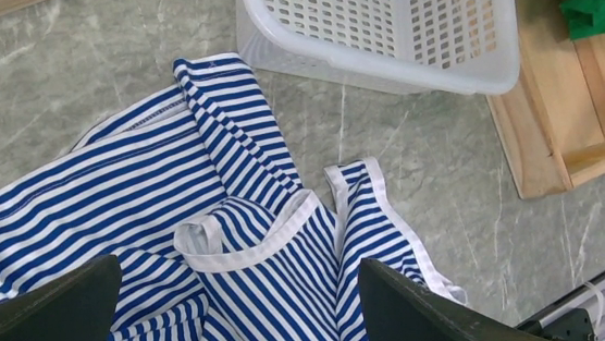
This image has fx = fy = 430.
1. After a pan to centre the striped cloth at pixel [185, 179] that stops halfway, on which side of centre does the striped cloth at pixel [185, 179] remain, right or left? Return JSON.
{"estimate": "left"}
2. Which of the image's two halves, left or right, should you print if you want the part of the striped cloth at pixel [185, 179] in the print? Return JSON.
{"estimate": "left"}
